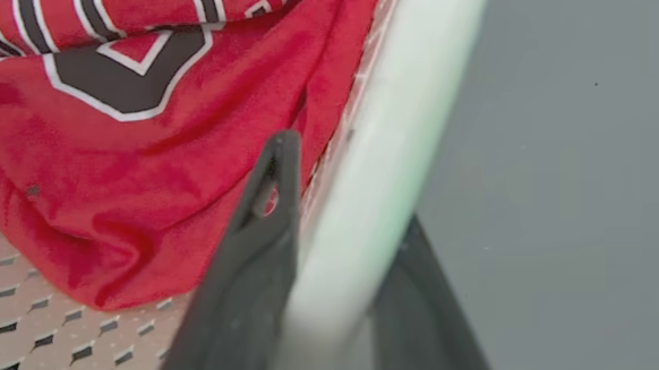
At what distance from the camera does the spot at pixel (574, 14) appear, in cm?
Seen from the camera, the spot at pixel (574, 14) lies at a depth of 44.1 cm.
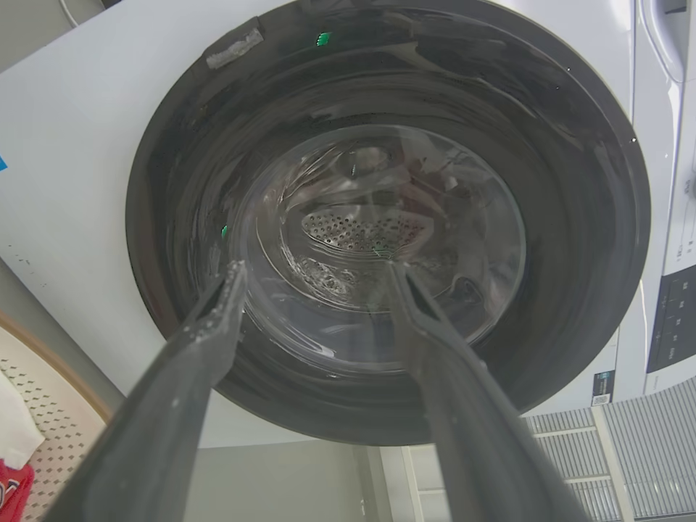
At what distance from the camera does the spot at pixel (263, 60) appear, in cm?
Seen from the camera, the spot at pixel (263, 60) lies at a depth of 27.1 cm.
